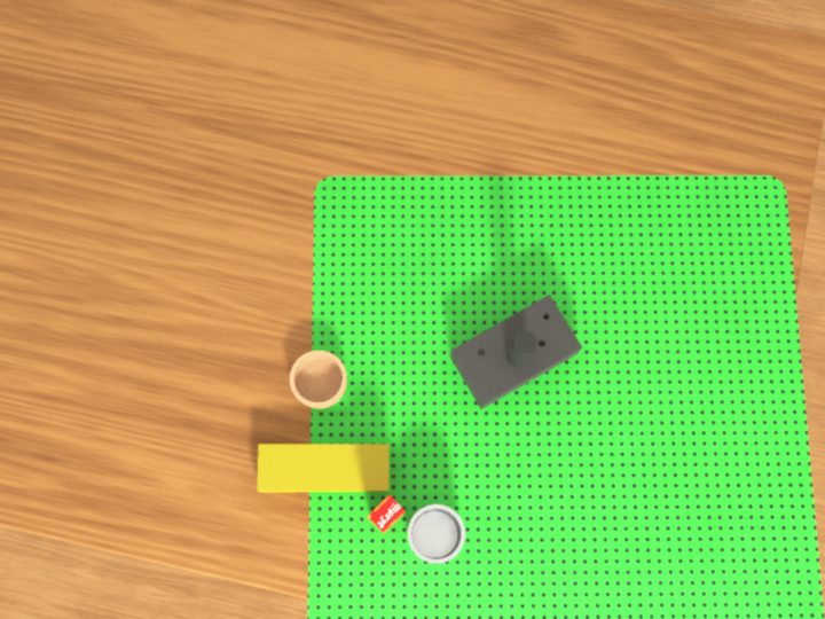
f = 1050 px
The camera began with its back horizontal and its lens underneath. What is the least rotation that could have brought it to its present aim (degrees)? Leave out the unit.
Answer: 13
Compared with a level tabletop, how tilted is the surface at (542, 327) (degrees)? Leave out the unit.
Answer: 0
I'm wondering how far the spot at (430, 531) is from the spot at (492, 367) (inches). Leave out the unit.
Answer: 6
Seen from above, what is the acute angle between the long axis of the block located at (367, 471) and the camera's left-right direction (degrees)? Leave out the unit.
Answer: 0
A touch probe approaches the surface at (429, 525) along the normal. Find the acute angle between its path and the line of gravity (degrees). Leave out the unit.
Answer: 0
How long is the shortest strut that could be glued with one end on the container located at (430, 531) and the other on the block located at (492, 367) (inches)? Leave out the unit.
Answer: 4
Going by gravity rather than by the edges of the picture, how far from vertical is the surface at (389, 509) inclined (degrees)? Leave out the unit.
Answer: 90
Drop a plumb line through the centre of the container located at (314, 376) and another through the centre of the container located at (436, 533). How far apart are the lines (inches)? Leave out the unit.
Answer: 6
